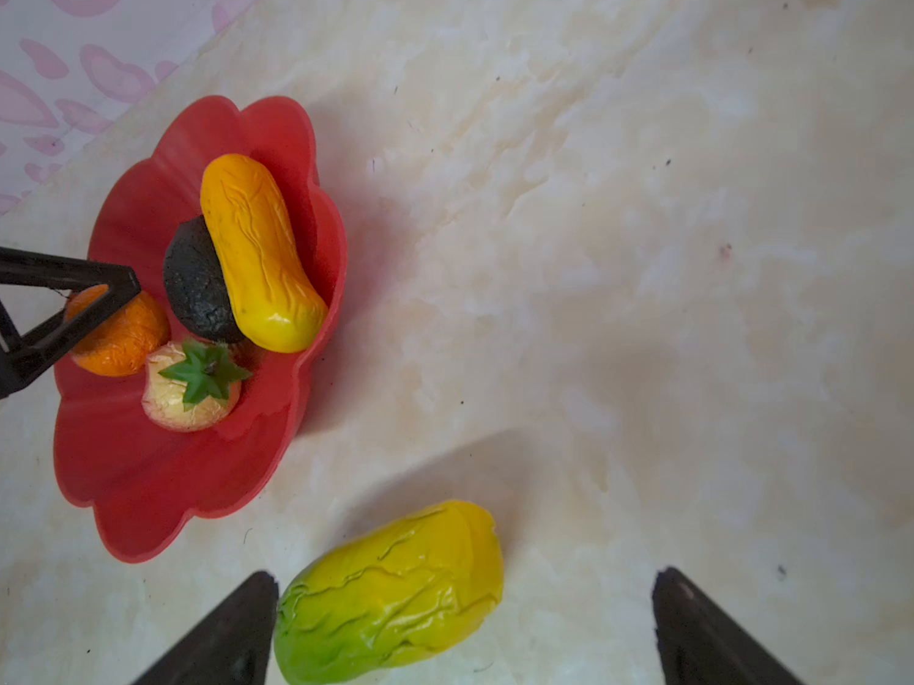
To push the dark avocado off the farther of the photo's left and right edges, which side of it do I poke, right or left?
Left
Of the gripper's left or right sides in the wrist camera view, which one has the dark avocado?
Left
